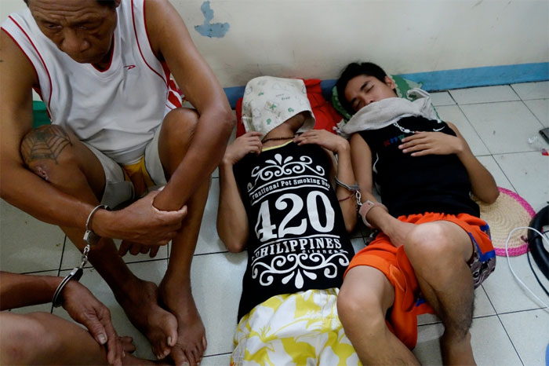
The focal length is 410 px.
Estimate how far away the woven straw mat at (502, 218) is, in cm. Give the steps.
Edge pixels: (502, 187), (503, 257)
Actual span ~ 26.1 cm
Apparent span = sqrt((503 - 502)**2 + (257 - 187)**2) = 70 px
Distance from the camera = focal length * actual span / apparent span = 410 * 26.1 / 70 = 152.9 cm
